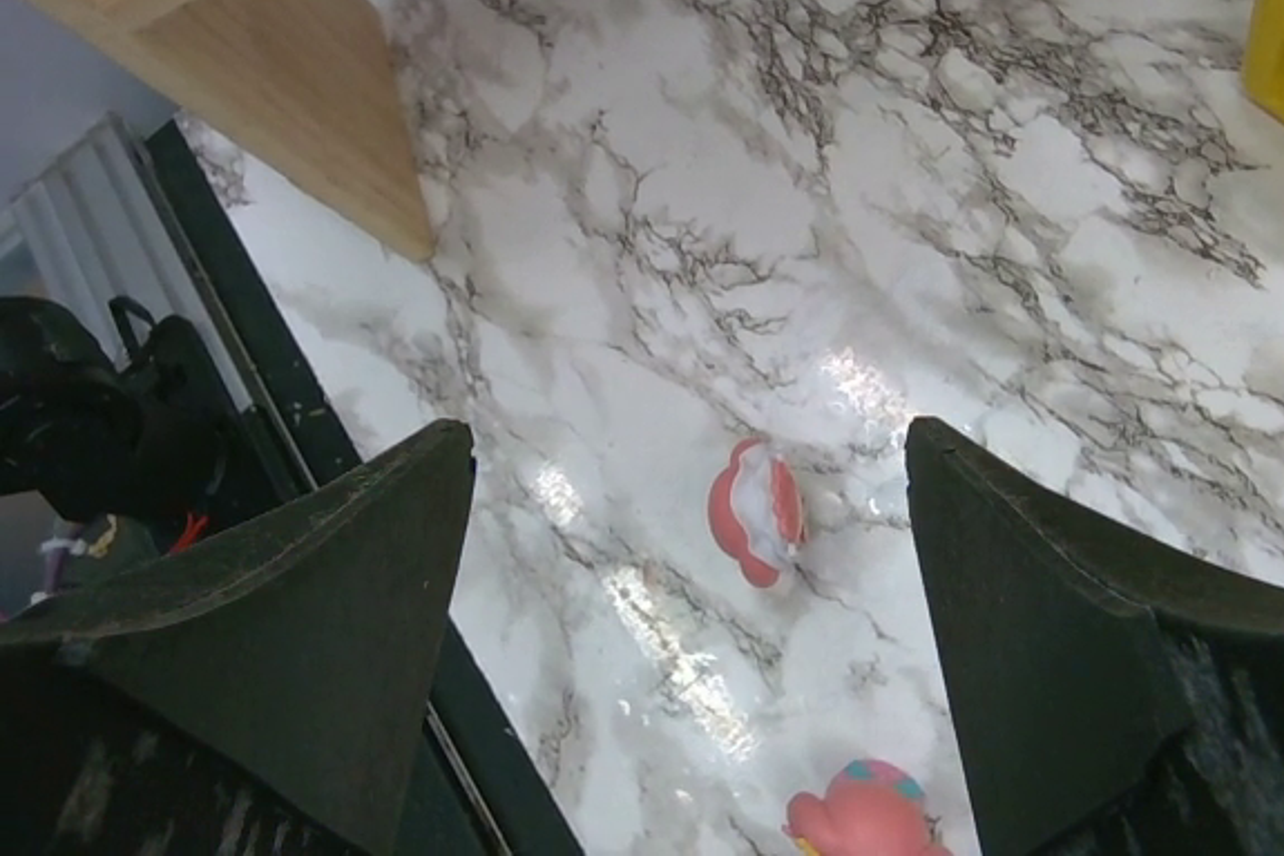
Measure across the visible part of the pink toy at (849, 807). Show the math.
True span ≈ 4.8 cm
Opposite edges: (789, 807), (923, 807)
Apparent span = 923 - 789 = 134 px
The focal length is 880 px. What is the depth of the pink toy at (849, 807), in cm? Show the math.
Depth = focal length · true span / apparent span = 880 · 4.8 / 134 = 31.5 cm
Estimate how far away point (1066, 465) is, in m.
0.369
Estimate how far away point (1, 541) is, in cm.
51.2
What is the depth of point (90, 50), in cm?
58.0
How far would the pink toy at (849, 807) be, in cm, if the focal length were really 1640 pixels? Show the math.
Depth = focal length · true span / apparent span = 1640 · 4.8 / 134 = 58.7 cm
